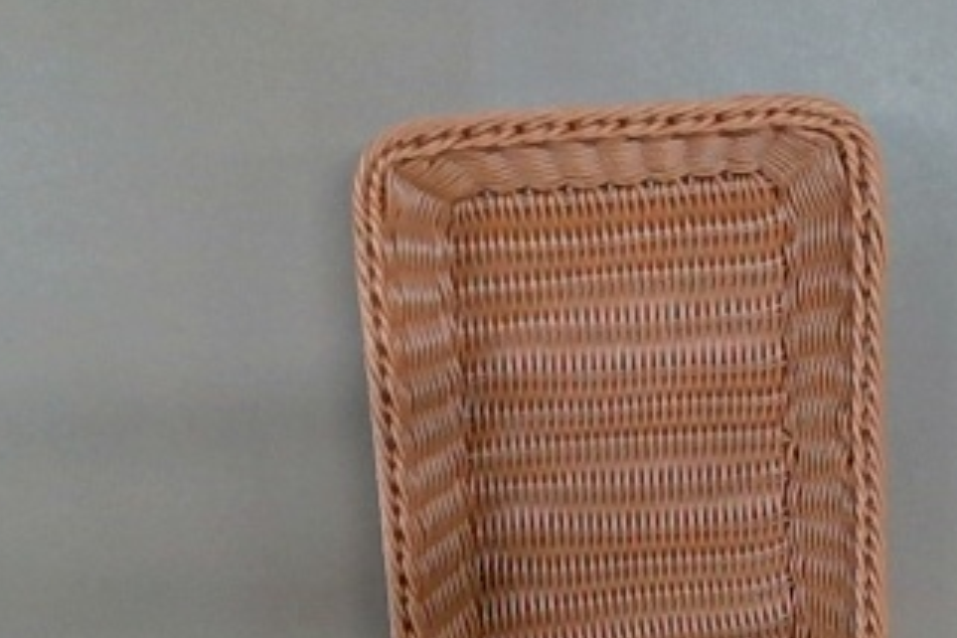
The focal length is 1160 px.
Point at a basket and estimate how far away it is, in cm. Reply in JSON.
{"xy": [624, 448], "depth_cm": 61.2}
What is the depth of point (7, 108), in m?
0.58
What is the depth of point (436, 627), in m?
0.60
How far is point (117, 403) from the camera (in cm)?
61.5
